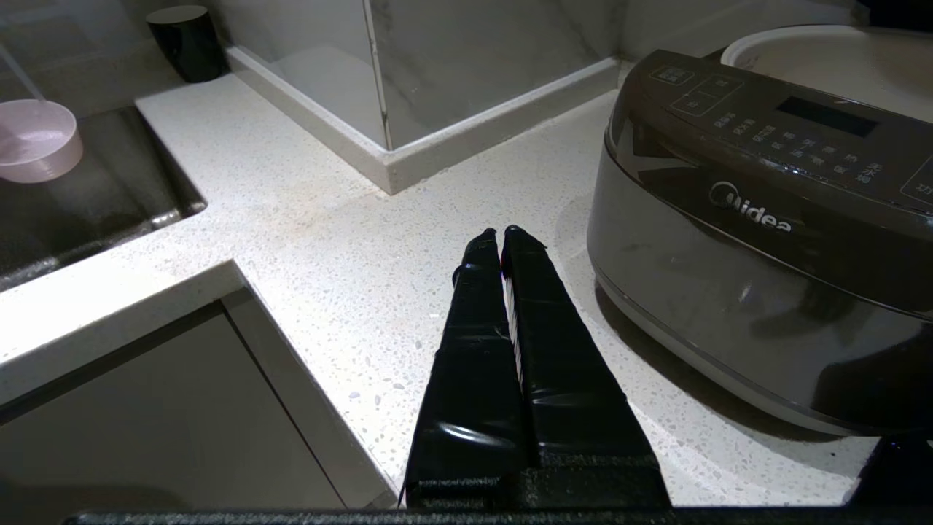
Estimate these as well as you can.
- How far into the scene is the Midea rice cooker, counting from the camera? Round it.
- 9 in
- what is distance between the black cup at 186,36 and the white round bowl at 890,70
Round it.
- 34 in
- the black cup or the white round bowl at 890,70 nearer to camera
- the white round bowl
